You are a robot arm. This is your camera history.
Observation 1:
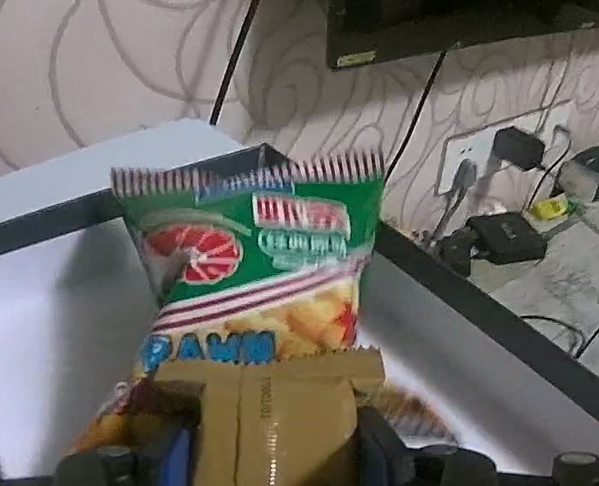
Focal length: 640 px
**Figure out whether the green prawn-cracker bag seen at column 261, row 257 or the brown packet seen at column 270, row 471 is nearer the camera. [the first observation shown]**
The brown packet.

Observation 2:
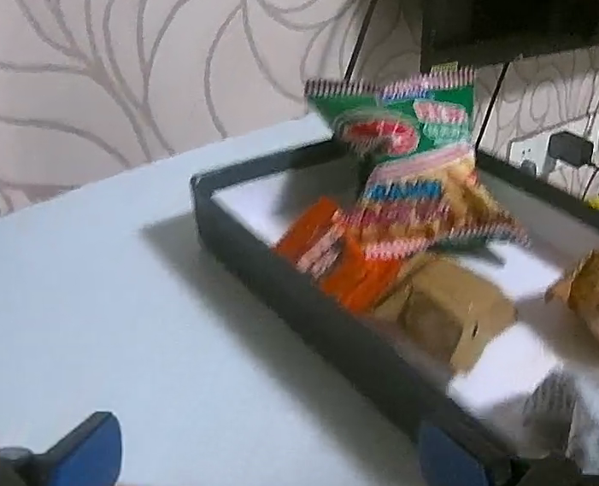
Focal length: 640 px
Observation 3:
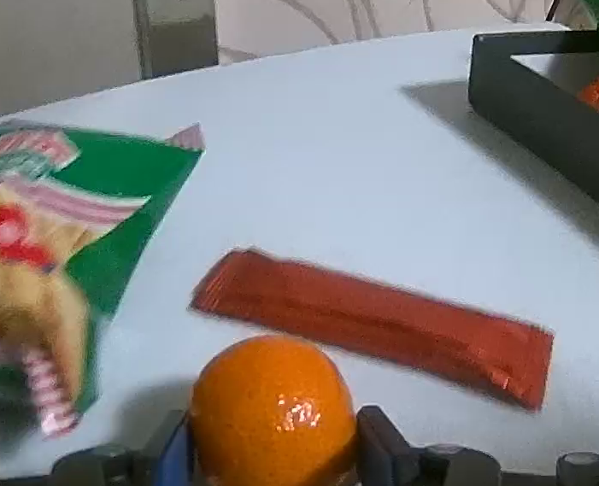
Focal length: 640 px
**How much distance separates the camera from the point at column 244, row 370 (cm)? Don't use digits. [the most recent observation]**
Thirteen centimetres.

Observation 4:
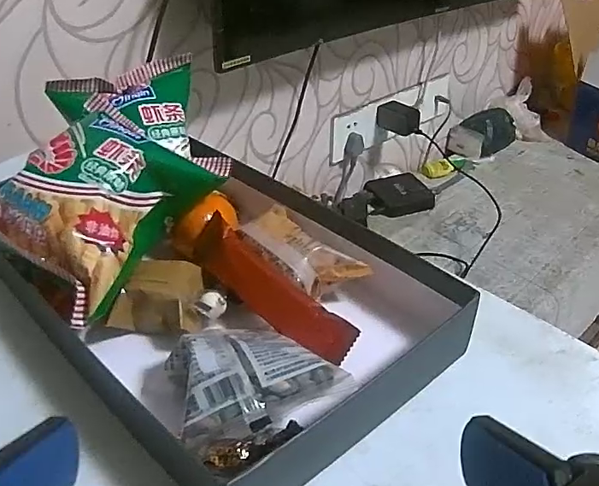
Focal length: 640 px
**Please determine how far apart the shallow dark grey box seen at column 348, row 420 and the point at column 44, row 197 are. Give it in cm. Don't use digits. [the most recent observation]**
Nineteen centimetres.

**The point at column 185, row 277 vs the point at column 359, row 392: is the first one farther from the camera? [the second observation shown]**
Yep.

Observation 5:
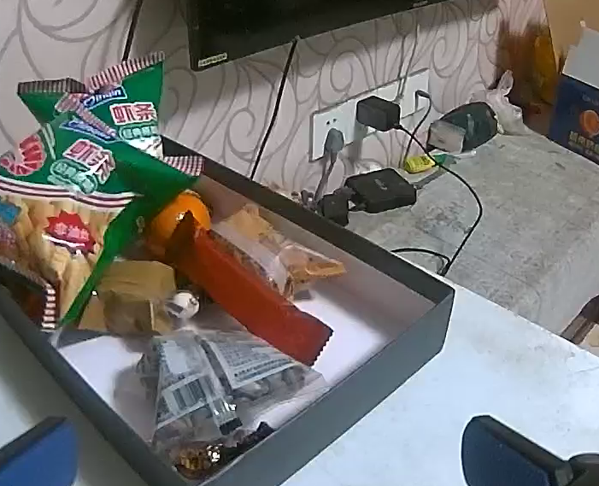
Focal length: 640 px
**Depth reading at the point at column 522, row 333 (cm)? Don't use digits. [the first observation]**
Twenty-one centimetres.

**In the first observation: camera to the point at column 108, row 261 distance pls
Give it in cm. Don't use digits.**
Twenty-seven centimetres.

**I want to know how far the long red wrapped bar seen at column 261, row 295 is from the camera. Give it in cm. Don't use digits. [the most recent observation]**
Thirty-three centimetres.

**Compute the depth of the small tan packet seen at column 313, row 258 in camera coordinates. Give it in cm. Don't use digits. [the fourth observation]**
Thirty-five centimetres.

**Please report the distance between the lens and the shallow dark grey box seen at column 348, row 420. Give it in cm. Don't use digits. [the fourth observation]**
Twenty-seven centimetres.

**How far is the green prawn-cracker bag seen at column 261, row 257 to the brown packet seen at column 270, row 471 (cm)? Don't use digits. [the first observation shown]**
Seven centimetres.

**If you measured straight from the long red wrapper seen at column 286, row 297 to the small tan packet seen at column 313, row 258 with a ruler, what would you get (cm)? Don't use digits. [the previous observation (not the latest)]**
Three centimetres.

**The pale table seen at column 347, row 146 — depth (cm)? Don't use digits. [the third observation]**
Thirty-one centimetres.

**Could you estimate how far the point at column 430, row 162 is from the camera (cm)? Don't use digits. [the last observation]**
One hundred twenty-four centimetres.

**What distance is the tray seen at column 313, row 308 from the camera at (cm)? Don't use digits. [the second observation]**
Twenty-eight centimetres.

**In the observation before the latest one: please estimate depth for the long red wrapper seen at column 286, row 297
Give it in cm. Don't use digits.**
Thirty-three centimetres.

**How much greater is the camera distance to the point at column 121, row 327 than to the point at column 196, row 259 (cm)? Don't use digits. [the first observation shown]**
Seven centimetres.

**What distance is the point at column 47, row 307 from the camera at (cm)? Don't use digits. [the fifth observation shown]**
Thirty centimetres.

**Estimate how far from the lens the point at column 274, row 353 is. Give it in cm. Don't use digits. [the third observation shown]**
Fourteen centimetres.

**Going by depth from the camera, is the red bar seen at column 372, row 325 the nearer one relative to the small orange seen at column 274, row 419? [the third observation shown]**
Nope.

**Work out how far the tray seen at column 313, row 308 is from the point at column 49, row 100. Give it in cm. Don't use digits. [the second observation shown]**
Thirty-six centimetres.

